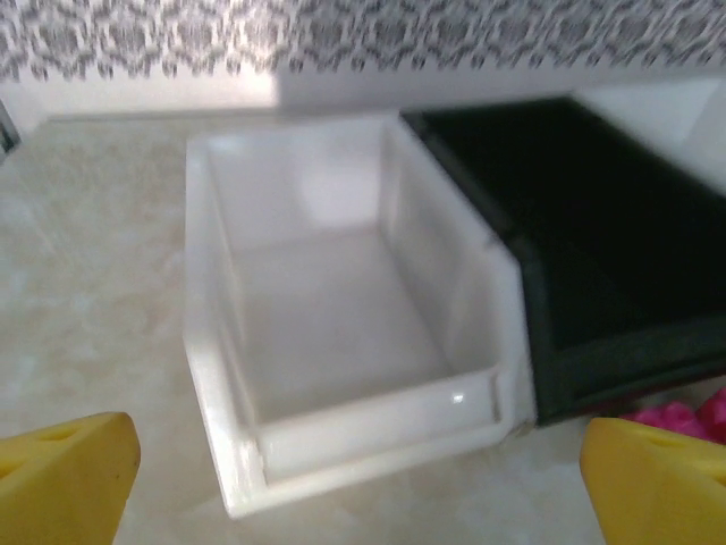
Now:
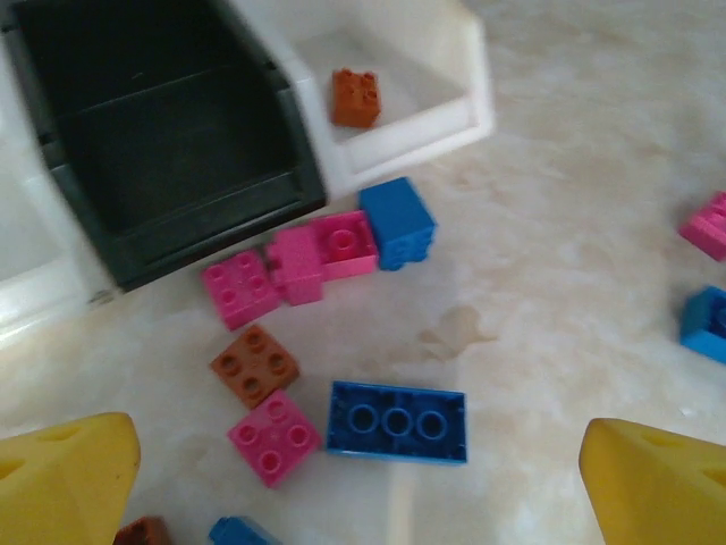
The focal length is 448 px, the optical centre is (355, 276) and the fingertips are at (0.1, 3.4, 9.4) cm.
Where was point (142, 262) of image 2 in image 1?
[573, 395]
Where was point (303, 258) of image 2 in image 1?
out of view
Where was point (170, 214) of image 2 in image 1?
[605, 340]
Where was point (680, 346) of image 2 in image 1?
out of view
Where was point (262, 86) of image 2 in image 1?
[705, 218]
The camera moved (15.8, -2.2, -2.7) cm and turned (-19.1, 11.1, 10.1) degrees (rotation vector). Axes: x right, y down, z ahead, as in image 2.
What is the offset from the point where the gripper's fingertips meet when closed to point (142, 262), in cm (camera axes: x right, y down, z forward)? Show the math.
Match in image 1: (573, 395)
Lens distortion: small
Corrected for the turn = (573, 395) rotated by (19.1, -11.1, -10.1) degrees = (474, 211)
Shift in x = 474 - 142 = 332 px
Pixels from centre = 474 - 355 = 119 px
Depth = (focal length * move right - pixels from centre * move ahead) / shift = (448 * 15.8 - 119 * (-2.7)) / 332 = (7078.4 - (-321.3)) / 332 = 7399.7 / 332 = 22.3 cm
Right of the camera = (x - centre x) * depth / focal length = (142 - 355) * 22.3 / 448 = -10.6 cm
Down from the camera = (y - centre y) * depth / focal length = (262 - 276) * 22.3 / 448 = -0.7 cm
From the fingertips = (right, down, depth) - fingertips = (-10.6, -0.7, 22.3) - (0.1, 3.4, 9.4) = (-10.7, -4.1, 12.9) cm
If I closed now, would that point be between the fingertips? no
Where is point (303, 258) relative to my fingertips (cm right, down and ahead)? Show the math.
Match in image 1: out of view, so can't triangulate
Depth by eye ~ 23.2 cm
Right of the camera = (x - centre x) * depth / focal length = (303 - 355) * 23.2 / 448 = -2.7 cm
Down from the camera = (y - centre y) * depth / focal length = (258 - 276) * 23.2 / 448 = -0.9 cm
From the fingertips = (right, down, depth) - fingertips = (-2.7, -0.9, 23.2) - (0.1, 3.4, 9.4) = (-2.8, -4.3, 13.8) cm
If I closed now, would that point be between the fingertips? no
